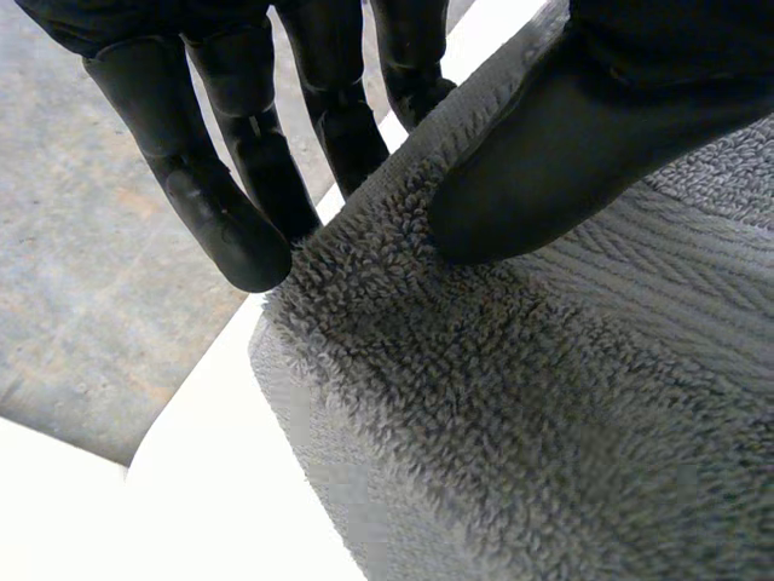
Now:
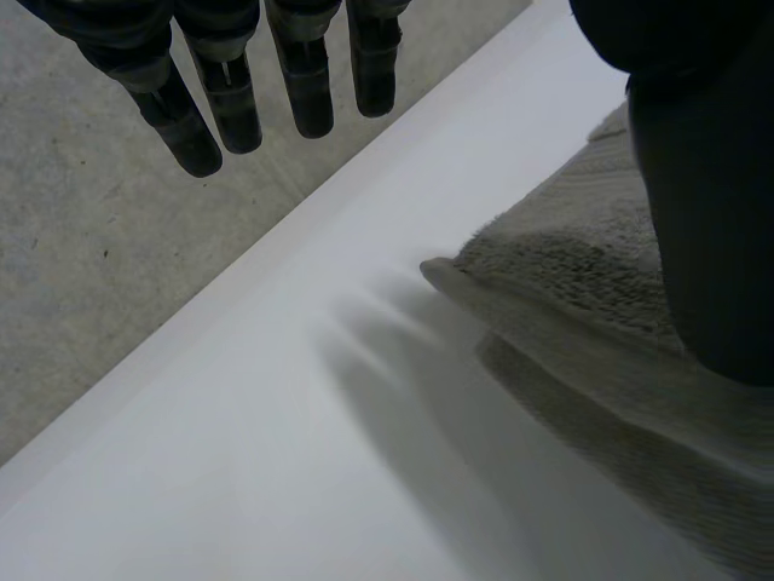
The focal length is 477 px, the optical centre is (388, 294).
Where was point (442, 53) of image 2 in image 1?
out of view
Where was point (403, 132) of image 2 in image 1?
out of view
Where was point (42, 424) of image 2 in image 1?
[209, 340]
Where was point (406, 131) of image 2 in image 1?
out of view
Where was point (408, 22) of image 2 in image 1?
out of view
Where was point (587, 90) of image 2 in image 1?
out of view
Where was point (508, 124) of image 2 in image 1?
out of view
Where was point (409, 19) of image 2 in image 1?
out of view
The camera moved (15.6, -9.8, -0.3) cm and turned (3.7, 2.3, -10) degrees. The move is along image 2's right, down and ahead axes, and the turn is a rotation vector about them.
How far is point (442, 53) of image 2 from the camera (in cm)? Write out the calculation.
Same point in image 1: out of view, so can't triangulate
Depth ~ 61.6 cm
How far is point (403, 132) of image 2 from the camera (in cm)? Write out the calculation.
Same point in image 1: out of view, so can't triangulate
Depth ~ 53.6 cm
